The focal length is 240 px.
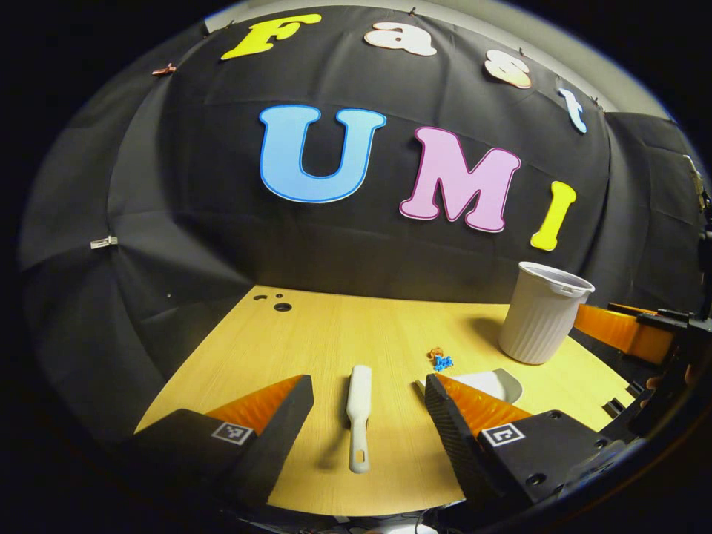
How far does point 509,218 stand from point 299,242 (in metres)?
0.620

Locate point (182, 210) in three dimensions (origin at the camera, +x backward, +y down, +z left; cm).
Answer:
(-54.2, -19.2, 51.3)

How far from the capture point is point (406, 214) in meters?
0.589

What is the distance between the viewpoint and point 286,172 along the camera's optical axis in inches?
20.43

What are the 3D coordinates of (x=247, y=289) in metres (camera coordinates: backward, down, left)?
(-0.706, 0.081, 0.351)

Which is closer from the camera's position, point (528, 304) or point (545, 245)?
point (528, 304)

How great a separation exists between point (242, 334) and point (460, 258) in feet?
2.090

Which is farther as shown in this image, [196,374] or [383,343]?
[383,343]

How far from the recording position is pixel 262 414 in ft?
0.290

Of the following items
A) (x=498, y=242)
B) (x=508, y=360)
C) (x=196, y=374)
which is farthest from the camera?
(x=498, y=242)

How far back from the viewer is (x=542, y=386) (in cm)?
33.8

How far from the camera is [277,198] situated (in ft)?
1.833

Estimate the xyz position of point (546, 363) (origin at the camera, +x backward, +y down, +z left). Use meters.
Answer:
(-0.418, 0.284, -0.491)

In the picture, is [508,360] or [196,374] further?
[508,360]

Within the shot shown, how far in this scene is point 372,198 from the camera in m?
0.573

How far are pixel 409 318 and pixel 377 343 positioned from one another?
170 millimetres

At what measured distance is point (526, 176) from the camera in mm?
525

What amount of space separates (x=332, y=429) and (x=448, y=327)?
46.6 cm

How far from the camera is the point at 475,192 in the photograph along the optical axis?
0.557 metres

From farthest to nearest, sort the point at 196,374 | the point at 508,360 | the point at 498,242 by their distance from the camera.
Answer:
the point at 498,242, the point at 508,360, the point at 196,374

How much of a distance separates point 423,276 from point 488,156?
1.452ft

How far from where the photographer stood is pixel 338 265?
26.08 inches

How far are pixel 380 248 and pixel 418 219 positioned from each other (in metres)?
0.136
